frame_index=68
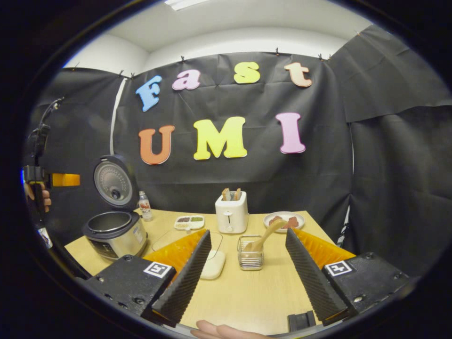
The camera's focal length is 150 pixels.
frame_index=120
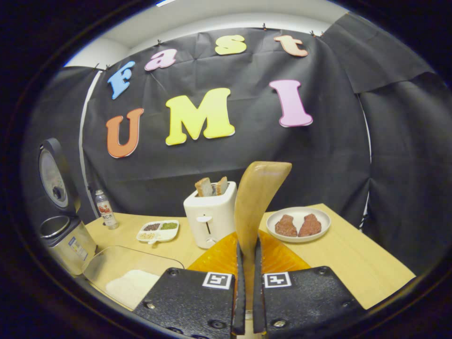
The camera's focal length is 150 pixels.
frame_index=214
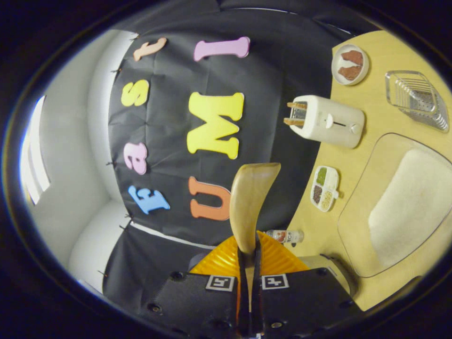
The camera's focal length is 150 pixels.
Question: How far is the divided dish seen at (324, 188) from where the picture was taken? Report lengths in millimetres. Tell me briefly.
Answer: It's 460 millimetres away.

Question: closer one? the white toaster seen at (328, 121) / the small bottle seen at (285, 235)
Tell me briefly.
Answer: The white toaster is closest.

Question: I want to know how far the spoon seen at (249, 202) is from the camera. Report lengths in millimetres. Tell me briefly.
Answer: Maybe 95 millimetres.

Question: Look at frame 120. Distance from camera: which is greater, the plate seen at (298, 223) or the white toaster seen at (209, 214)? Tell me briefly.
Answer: That would be the plate.

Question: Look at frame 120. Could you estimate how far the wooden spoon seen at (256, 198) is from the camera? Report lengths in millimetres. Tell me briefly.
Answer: About 97 millimetres.

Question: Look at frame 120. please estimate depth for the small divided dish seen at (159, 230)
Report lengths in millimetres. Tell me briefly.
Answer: I'd estimate 482 millimetres.

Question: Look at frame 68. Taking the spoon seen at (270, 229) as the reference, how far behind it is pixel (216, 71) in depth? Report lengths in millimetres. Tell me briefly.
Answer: It's 623 millimetres farther away.

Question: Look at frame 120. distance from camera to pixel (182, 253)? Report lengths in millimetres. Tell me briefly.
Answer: Somewhere near 350 millimetres.

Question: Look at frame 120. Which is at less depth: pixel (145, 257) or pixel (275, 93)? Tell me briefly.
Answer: pixel (145, 257)

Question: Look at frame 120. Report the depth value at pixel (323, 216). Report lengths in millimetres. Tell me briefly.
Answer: That's 392 millimetres.

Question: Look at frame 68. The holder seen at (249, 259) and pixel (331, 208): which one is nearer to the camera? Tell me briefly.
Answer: The holder seen at (249, 259) is closer to the camera.

